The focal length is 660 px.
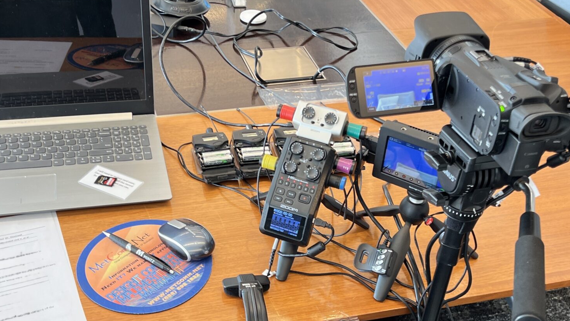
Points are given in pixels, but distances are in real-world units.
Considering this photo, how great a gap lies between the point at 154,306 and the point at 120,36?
51 cm

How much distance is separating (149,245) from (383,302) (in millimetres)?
395

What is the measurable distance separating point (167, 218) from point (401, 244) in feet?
1.34

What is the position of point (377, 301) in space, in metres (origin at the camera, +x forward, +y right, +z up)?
(1.07, 0.15, -0.23)

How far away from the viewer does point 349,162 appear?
101 centimetres

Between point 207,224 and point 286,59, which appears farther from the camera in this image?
point 286,59

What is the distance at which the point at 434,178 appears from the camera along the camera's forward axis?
2.87ft

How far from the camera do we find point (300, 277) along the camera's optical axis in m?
1.09

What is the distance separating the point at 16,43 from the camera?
3.93 feet

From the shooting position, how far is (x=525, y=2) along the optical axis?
197 cm

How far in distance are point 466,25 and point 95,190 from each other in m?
0.69

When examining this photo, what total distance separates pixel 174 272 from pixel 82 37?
0.48 meters

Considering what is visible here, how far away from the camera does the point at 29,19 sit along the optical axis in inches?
46.8

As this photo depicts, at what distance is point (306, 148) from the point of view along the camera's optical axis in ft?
3.39

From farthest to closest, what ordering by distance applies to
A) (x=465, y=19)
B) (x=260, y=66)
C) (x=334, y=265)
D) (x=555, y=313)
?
1. (x=555, y=313)
2. (x=260, y=66)
3. (x=334, y=265)
4. (x=465, y=19)

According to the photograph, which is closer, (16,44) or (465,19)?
(465,19)

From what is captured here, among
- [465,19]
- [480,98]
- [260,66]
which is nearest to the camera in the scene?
[480,98]

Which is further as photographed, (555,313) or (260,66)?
(555,313)

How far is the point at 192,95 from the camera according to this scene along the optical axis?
58.1 inches

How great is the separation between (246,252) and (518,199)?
21.9 inches

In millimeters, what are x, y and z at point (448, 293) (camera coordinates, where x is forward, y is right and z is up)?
(1104, 268, -219)

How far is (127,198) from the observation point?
1175mm

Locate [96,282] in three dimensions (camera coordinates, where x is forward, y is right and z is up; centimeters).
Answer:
(103, -30, -19)
